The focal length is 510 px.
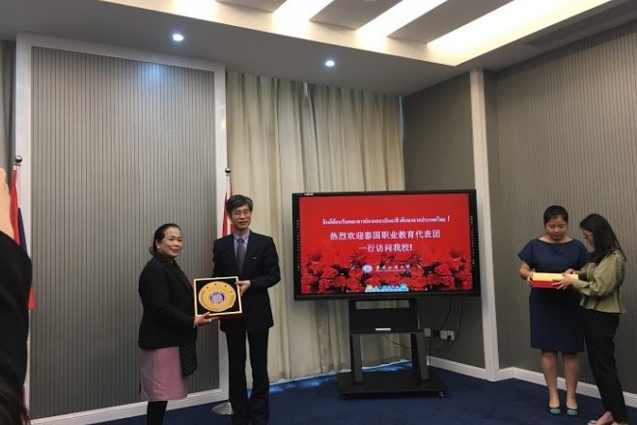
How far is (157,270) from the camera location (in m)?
2.86

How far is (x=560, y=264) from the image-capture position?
11.1 ft

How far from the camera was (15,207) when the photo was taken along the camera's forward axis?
3.13 meters

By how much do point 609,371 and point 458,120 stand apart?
2372 millimetres

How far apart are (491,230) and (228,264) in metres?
2.27

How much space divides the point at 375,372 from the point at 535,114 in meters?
2.51

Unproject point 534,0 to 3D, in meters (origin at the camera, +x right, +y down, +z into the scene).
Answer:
(1.55, -1.52, 3.67)

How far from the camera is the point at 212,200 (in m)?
3.94

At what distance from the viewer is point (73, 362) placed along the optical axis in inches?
134

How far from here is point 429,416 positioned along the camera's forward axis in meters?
3.42

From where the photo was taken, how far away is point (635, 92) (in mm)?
3439

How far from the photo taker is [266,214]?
442 cm

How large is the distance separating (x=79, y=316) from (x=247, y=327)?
1168 mm

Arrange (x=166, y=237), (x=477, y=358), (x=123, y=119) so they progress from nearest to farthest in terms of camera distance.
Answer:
(x=166, y=237) → (x=123, y=119) → (x=477, y=358)

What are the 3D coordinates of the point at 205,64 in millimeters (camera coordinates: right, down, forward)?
(-885, -1157, 3998)

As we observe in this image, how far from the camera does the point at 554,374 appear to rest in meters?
3.42

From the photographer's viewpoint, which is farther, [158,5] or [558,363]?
[558,363]

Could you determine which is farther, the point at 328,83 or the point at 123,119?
the point at 328,83

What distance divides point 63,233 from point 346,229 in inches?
80.8

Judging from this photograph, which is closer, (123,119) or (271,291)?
(123,119)

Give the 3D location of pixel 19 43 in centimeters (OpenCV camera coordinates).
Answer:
(-196, -111, 336)

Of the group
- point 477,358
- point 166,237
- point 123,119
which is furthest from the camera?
point 477,358

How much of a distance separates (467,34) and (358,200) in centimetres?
164
